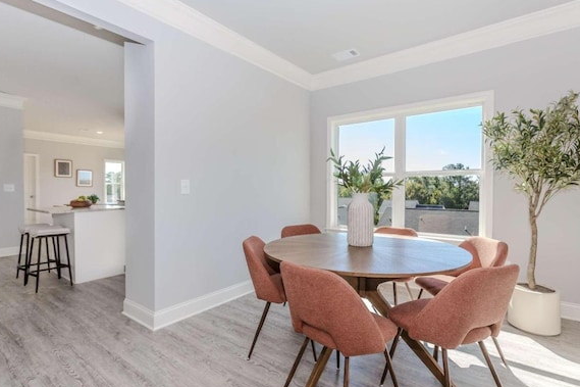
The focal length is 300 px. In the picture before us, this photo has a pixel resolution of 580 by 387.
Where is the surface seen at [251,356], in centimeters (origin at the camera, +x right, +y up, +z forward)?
(-28, -117, 213)

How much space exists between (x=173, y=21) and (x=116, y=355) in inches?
109

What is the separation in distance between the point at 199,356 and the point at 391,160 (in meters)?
3.06

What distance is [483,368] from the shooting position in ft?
6.52

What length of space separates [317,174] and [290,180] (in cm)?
51

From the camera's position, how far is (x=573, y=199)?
265 cm

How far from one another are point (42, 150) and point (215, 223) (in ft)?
24.2

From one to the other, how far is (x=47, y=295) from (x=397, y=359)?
365cm

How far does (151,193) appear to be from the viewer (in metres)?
2.60

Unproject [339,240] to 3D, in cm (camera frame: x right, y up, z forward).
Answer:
(42, -39, 247)

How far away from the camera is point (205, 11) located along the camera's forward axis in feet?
9.15

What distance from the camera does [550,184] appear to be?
7.81 feet

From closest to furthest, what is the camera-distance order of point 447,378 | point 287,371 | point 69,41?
point 447,378, point 287,371, point 69,41

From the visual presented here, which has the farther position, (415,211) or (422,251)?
(415,211)

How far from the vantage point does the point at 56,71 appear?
399 centimetres

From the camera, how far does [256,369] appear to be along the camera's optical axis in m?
2.00

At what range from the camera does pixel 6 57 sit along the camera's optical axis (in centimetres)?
359

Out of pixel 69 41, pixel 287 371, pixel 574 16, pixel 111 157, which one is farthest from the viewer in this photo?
pixel 111 157

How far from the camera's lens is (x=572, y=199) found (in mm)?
2659

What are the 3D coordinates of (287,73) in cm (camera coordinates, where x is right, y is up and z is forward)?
(-2, 160, 393)

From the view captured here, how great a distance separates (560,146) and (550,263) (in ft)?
3.82

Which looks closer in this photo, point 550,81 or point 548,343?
point 548,343

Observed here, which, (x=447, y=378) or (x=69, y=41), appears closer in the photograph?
(x=447, y=378)
